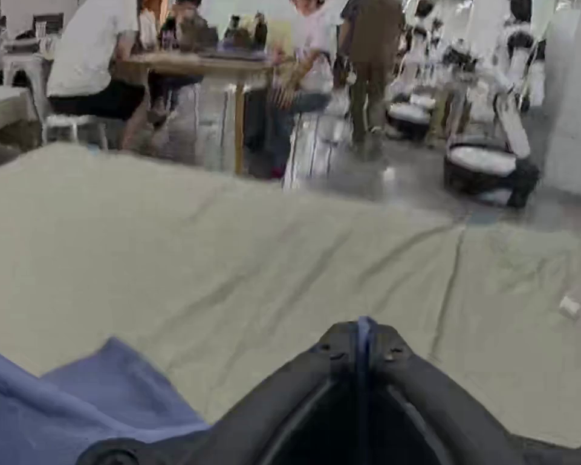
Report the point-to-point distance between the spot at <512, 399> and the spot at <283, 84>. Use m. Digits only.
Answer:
2.03
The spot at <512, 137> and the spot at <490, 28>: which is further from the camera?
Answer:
spot at <490, 28>
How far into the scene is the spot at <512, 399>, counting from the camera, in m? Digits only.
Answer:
0.41
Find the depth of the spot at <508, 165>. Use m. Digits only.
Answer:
1.98
